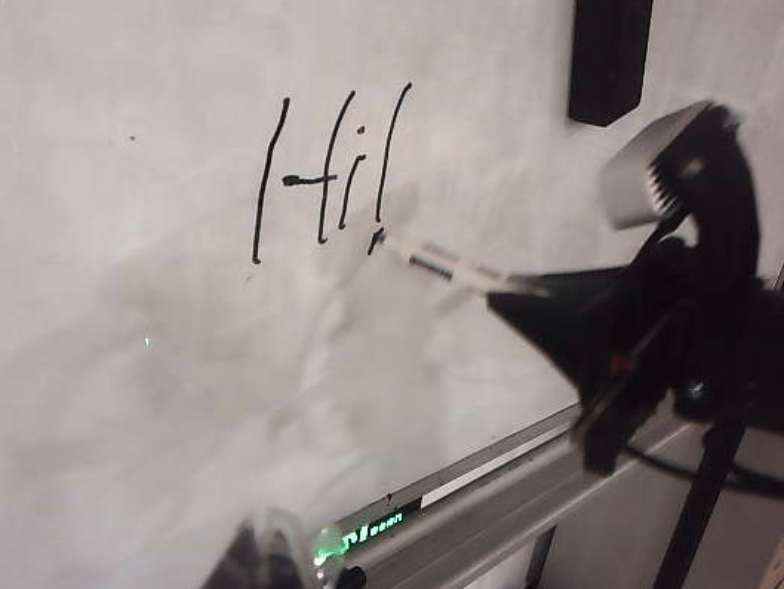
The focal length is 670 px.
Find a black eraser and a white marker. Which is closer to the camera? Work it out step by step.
Black eraser: pixel (614, 20), depth: about 41.9 cm
White marker: pixel (451, 269), depth: about 37.1 cm
Comparison: 37.1 < 41.9
Closer: white marker
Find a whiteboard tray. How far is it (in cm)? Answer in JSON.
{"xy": [503, 509], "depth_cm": 59.6}
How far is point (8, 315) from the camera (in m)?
0.28
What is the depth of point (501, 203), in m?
0.47
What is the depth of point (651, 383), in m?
0.27
